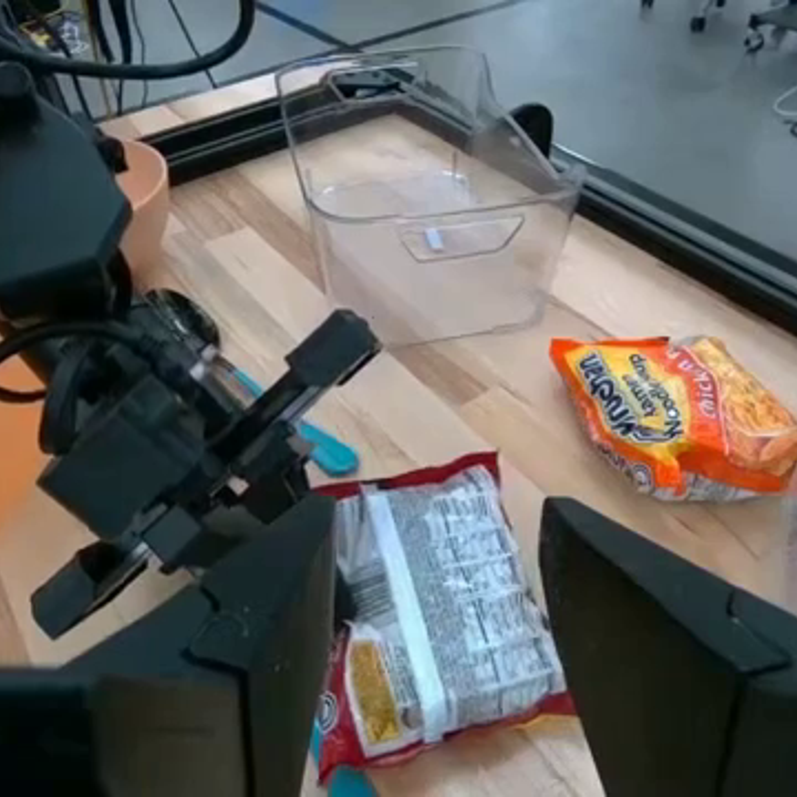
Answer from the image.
Could a parallel gripper set to 0.08 metres close around the orange ramen packet near x=694, y=430? No.
How far are the Maruchan ramen packet near x=443, y=667 and the orange ramen packet near x=694, y=430 from each other in metres? 0.179
